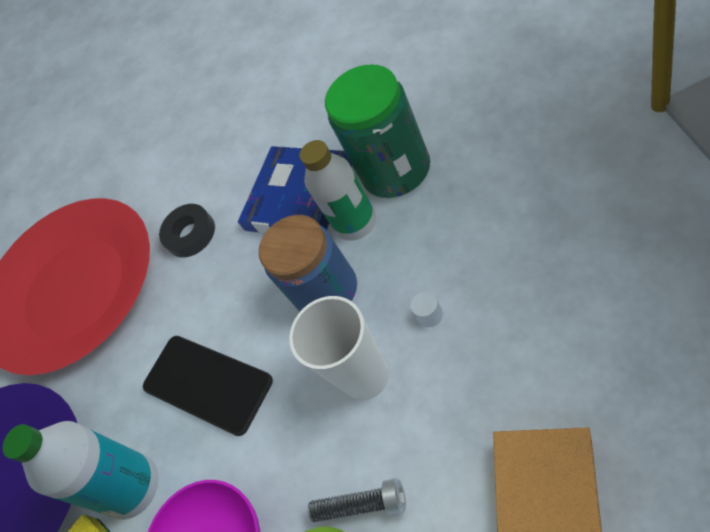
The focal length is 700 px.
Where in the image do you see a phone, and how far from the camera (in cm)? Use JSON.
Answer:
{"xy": [208, 385], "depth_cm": 76.7}

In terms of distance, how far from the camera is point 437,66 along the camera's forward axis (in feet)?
2.959

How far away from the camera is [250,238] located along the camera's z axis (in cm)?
86.1

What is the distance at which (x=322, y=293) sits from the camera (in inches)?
28.35

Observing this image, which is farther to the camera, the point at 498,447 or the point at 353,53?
the point at 353,53

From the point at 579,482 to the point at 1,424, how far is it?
0.658m

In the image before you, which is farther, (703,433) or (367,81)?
(367,81)

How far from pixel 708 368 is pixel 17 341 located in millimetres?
785

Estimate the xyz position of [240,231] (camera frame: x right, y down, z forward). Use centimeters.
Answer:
(-14.1, -4.2, 87.2)

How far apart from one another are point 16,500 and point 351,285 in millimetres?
441

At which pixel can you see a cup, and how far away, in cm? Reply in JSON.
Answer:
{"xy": [333, 340], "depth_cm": 69.3}

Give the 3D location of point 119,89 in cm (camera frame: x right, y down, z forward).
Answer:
(-36.8, -27.7, 110.2)

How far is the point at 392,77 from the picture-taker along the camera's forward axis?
0.722 m

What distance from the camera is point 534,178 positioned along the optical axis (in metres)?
0.771

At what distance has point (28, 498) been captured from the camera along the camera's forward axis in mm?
775

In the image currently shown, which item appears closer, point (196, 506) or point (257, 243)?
point (196, 506)

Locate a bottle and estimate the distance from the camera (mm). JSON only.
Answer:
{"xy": [83, 468], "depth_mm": 637}

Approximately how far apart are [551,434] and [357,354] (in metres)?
0.178

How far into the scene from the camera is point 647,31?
82.0 cm

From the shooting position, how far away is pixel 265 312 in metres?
0.800
